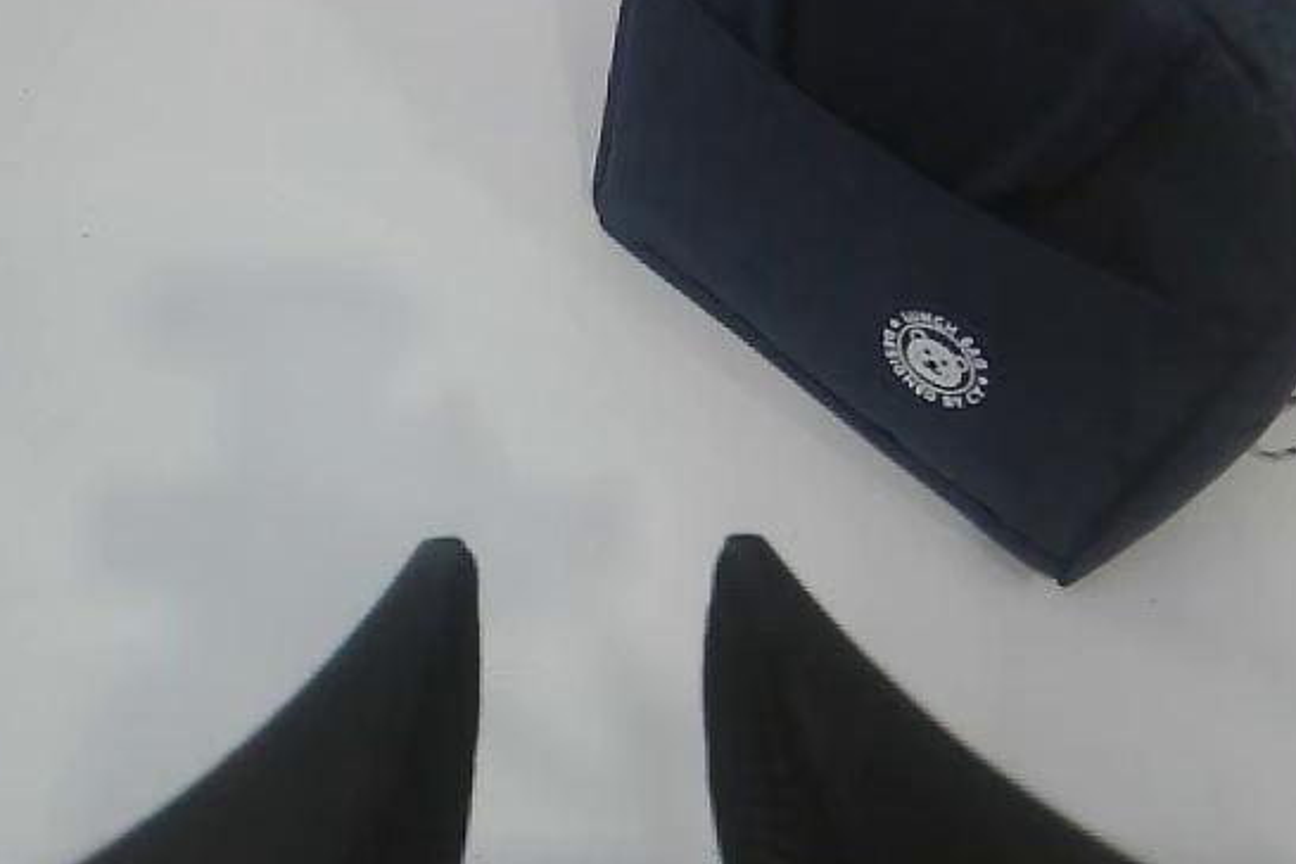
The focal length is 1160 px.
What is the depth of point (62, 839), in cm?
29.7
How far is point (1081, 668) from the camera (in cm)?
32.9
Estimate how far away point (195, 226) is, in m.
0.421
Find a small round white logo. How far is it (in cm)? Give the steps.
Pixel: (936, 361)
Edges: (891, 322), (984, 400)
Apparent size = √((984 − 891)² + (400 − 322)²) = 121 px
Physical size ≈ 3.3 cm
Distance = focal length × physical size ÷ apparent size = 1160 × 3.3 ÷ 121 = 31.6 cm
